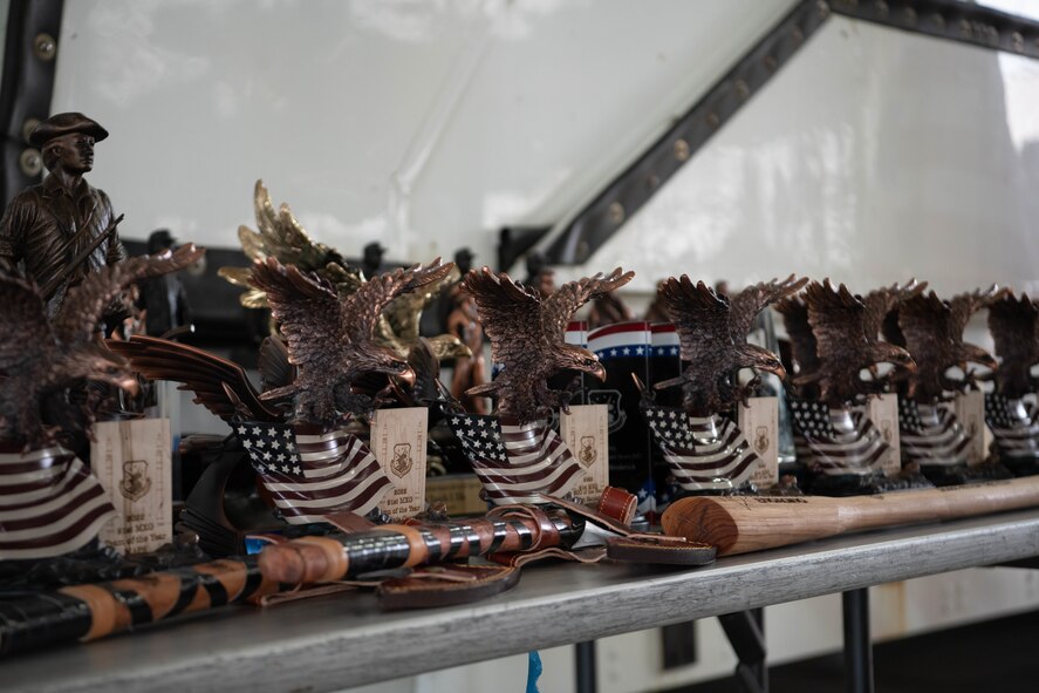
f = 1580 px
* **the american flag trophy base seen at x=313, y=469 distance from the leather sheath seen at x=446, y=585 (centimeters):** 20
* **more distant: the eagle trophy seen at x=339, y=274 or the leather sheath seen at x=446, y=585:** eagle trophy
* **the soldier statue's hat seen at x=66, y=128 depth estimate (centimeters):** 134
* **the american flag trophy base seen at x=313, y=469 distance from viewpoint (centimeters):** 132
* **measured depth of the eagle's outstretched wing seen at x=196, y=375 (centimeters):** 136
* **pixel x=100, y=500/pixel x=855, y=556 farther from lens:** pixel x=855, y=556
